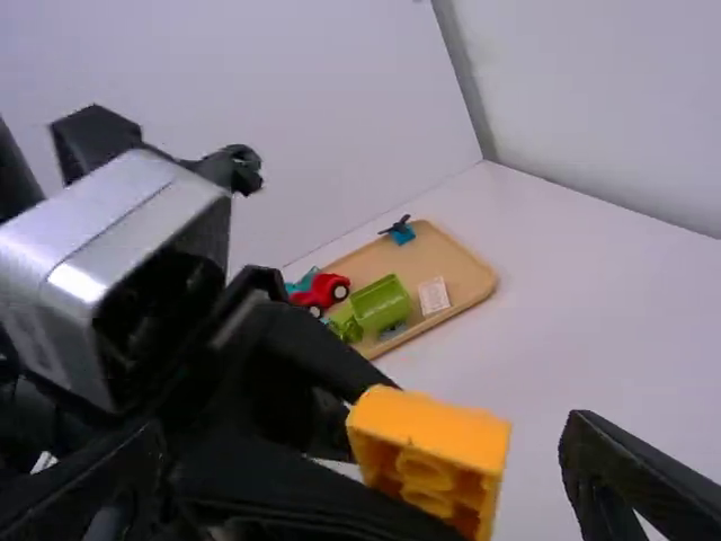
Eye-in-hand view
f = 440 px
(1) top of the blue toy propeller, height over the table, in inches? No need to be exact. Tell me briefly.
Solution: Its top is 1 inch up.
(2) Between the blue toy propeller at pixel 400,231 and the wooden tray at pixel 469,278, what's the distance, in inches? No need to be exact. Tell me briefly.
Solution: Around 7 inches.
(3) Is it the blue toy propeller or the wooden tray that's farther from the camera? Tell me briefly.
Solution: Farther: the blue toy propeller
